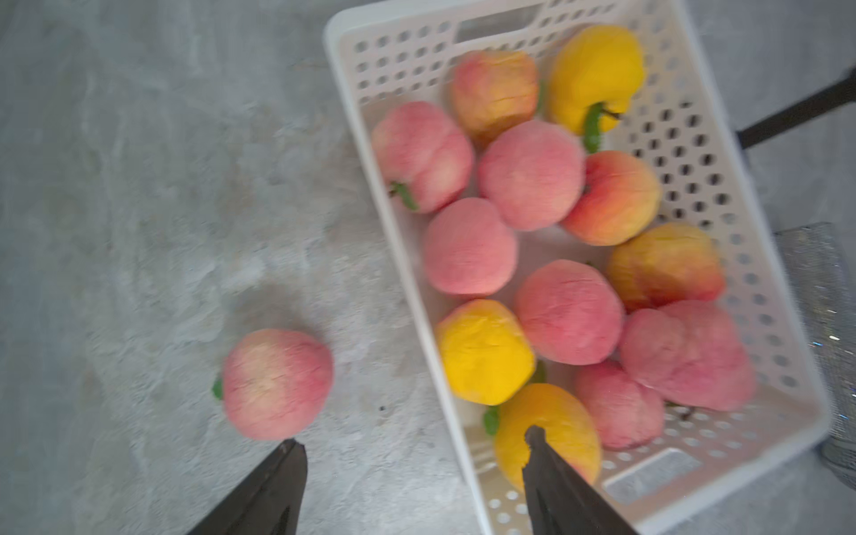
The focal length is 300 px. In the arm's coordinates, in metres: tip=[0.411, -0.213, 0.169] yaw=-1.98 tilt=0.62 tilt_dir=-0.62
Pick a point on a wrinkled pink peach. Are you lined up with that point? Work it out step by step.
Wrinkled pink peach: pixel (277, 366)
Spot straight below the gripper: (390, 370)
Gap right in the picture: about -0.071 m
Gap up in the picture: about 0.012 m
Picture right, in the arm's axes = (cos(yaw), sin(yaw)) = (cos(-1.98), sin(-1.98)) = (-0.398, -0.917)
Picture up, in the arm's axes = (-sin(yaw), cos(yaw)) = (0.917, -0.398)
Move = gap right * picture right + gap up * picture up = -0.071 * (-0.398, -0.917) + 0.012 * (0.917, -0.398) = (0.039, 0.060) m
Goal = tip + move = (0.411, -0.213) + (0.039, 0.060) = (0.450, -0.153) m
Distance to move = sqrt(0.039^2 + 0.060^2) = 0.072 m
Lined up (within 0.02 m)? 0.072 >= 0.02, so no
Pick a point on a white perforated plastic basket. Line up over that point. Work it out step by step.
White perforated plastic basket: pixel (397, 43)
Spot straight below the gripper: (390, 370)
Gap right in the picture: about -0.002 m
Gap up in the picture: about 0.213 m
Picture right, in the arm's axes = (cos(yaw), sin(yaw)) = (cos(-1.98), sin(-1.98)) = (-0.398, -0.917)
Picture up, in the arm's axes = (-sin(yaw), cos(yaw)) = (0.917, -0.398)
Move = gap right * picture right + gap up * picture up = -0.002 * (-0.398, -0.917) + 0.213 * (0.917, -0.398) = (0.196, -0.083) m
Goal = tip + move = (0.411, -0.213) + (0.196, -0.083) = (0.607, -0.296) m
Distance to move = sqrt(0.196^2 + (-0.083)^2) = 0.213 m
Lined up before moving (within 0.02 m)? 0.213 >= 0.02, so no
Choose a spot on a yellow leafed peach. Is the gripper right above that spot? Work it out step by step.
Yellow leafed peach: pixel (495, 84)
Spot straight below the gripper: (390, 370)
Gap right in the picture: about 0.070 m
Gap up in the picture: about 0.196 m
Picture right, in the arm's axes = (cos(yaw), sin(yaw)) = (cos(-1.98), sin(-1.98)) = (-0.398, -0.917)
Picture up, in the arm's axes = (-sin(yaw), cos(yaw)) = (0.917, -0.398)
Move = gap right * picture right + gap up * picture up = 0.070 * (-0.398, -0.917) + 0.196 * (0.917, -0.398) = (0.152, -0.142) m
Goal = tip + move = (0.411, -0.213) + (0.152, -0.142) = (0.563, -0.355) m
Distance to move = sqrt(0.152^2 + (-0.142)^2) = 0.208 m
Lined up (within 0.02 m)? 0.208 >= 0.02, so no
